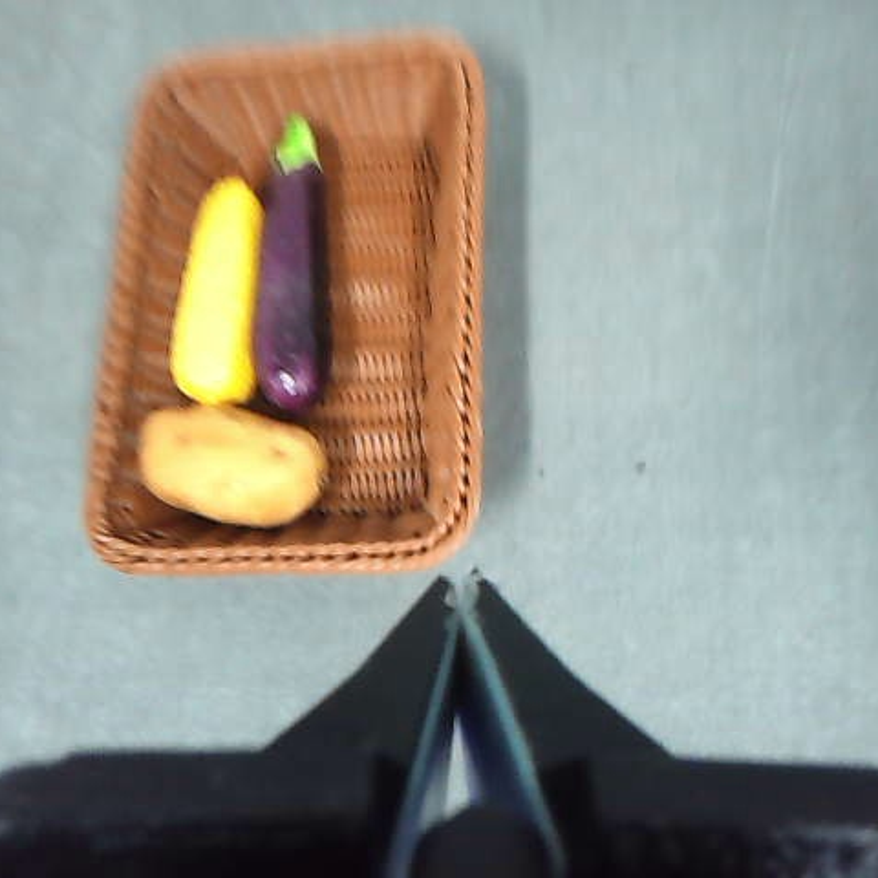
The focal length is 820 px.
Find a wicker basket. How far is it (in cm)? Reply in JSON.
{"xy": [375, 302], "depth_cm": 46.7}
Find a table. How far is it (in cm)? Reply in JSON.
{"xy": [749, 364], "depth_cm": 44.2}
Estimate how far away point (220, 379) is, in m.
0.412
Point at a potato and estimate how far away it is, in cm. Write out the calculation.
Location: (231, 465)
Edges: (139, 447), (322, 483)
Size in pixels = √((322 − 139)² + (483 − 447)²) = 187 px
Physical size ≈ 8.9 cm
Distance = focal length × physical size / size in pixels = 820 × 8.9 / 187 = 39.0 cm
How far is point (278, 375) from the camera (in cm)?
41.4
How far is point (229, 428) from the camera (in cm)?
39.4
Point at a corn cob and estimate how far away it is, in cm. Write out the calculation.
Location: (216, 288)
Edges: (179, 288), (256, 292)
Size in pixels = √((256 − 179)² + (292 − 288)²) = 77 px
Physical size ≈ 4.2 cm
Distance = focal length × physical size / size in pixels = 820 × 4.2 / 77 = 44.7 cm
